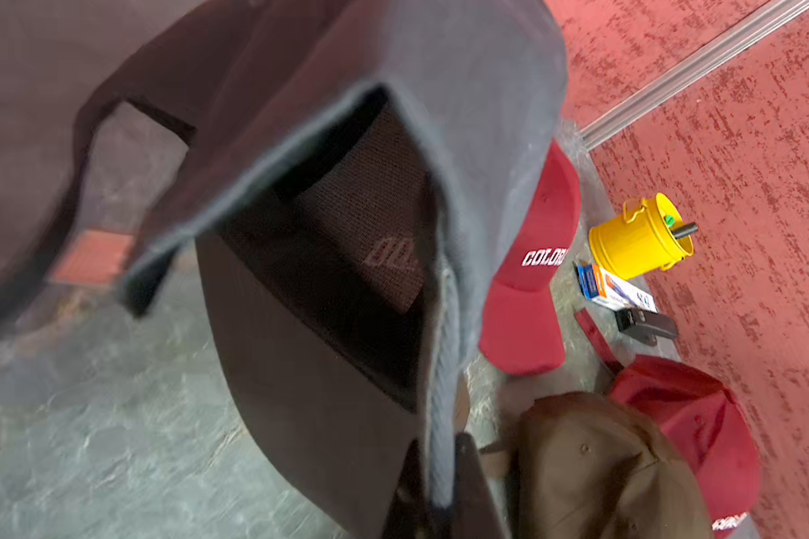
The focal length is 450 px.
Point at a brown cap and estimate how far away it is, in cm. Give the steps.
Location: (613, 517)
Endpoints: (520, 500), (703, 500)
Size in pixels = 703 - 520 = 183 px
True size ≈ 14.4 cm
Depth = focal length · true size / size in pixels = 450 · 14.4 / 183 = 35.4 cm
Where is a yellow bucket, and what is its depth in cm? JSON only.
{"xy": [635, 245], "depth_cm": 66.1}
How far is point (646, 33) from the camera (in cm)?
70.1
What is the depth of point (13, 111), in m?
0.257
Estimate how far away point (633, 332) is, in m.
0.657
